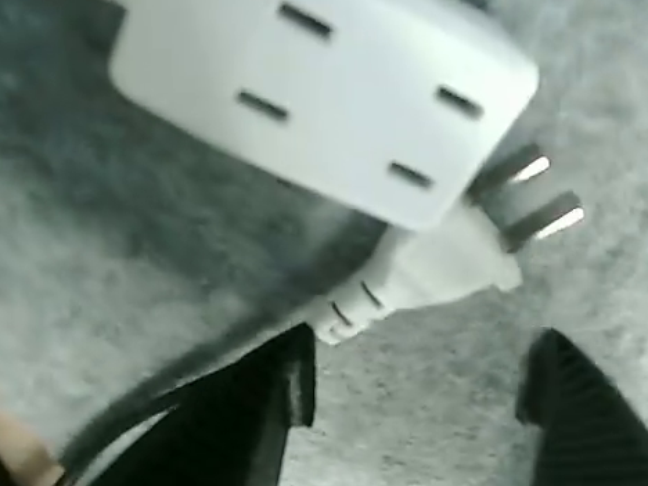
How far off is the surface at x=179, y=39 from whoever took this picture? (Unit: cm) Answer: The surface at x=179, y=39 has a depth from the camera of 7.8 cm.
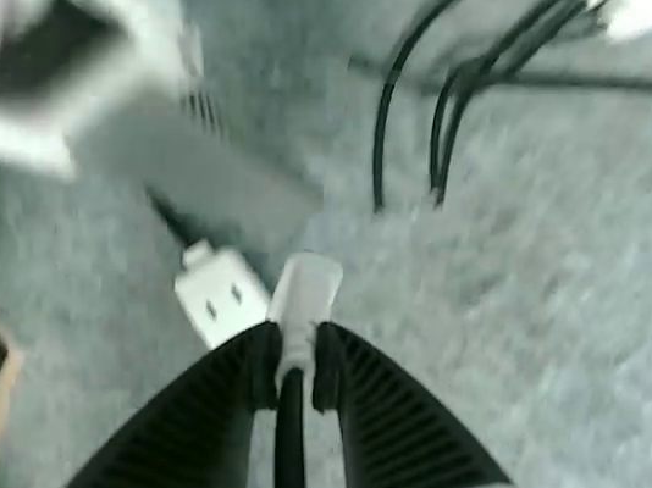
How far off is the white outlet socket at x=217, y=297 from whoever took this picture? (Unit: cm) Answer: The white outlet socket at x=217, y=297 has a depth from the camera of 22.3 cm.
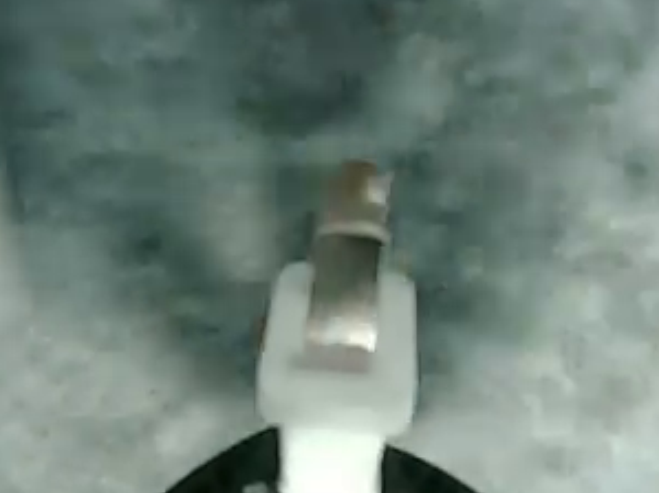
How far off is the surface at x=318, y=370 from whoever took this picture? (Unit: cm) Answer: The surface at x=318, y=370 has a depth from the camera of 9.4 cm.
